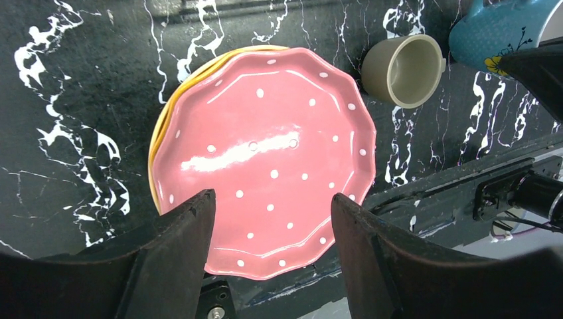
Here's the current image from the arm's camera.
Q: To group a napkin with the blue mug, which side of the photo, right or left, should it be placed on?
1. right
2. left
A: 1
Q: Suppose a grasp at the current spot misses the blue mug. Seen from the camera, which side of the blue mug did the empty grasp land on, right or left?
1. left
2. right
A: 1
